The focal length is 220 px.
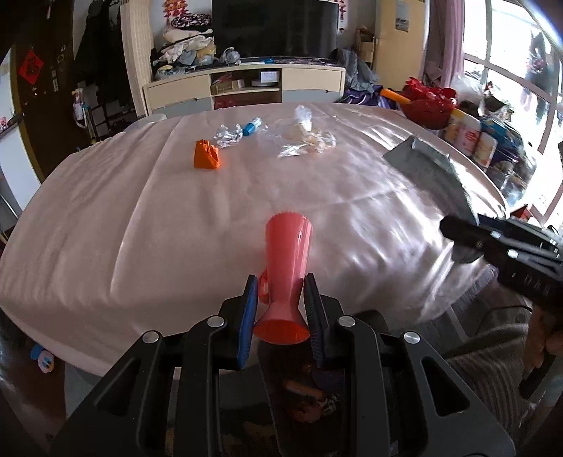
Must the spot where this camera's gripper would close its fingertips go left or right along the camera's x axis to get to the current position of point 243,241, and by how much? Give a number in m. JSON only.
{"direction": "left", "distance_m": 0.033}

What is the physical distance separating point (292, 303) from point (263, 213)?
0.397 feet

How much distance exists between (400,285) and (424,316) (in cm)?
4.2

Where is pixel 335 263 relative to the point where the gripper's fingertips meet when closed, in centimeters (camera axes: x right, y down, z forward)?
(4.4, -0.4, 4.1)

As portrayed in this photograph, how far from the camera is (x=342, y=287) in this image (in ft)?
0.546

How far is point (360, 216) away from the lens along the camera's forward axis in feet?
0.691

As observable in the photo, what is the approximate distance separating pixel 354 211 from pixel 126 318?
0.783 ft

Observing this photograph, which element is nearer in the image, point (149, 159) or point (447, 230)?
point (447, 230)

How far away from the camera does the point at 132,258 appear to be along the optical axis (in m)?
0.167

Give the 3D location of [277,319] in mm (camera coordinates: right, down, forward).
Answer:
(-2, 43, 94)

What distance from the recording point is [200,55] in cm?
117.9

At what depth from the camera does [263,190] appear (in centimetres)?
24.0

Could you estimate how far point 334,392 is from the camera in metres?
0.344

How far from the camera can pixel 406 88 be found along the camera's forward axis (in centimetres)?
47.8

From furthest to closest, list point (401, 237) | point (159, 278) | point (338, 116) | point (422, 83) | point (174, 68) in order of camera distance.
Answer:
point (422, 83) > point (174, 68) > point (338, 116) > point (401, 237) > point (159, 278)

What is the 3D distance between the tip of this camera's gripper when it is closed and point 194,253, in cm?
8.8

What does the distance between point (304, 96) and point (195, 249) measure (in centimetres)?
155.2

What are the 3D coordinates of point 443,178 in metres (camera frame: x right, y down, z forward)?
(0.120, -0.035, 0.126)

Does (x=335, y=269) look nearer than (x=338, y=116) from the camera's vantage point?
Yes

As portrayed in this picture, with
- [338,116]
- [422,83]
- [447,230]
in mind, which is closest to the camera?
[447,230]

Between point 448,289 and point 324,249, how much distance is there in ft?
0.437

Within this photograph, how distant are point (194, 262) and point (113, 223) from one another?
0.437ft

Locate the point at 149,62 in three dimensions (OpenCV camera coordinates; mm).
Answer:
(-1010, -1243, 1050)

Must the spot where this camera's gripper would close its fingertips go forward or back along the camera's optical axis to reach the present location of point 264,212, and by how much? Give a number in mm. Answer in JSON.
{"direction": "forward", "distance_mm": 83}

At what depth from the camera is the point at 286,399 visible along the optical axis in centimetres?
33.4

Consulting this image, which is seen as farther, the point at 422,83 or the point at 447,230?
the point at 422,83

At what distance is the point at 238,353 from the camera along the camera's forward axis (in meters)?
0.063
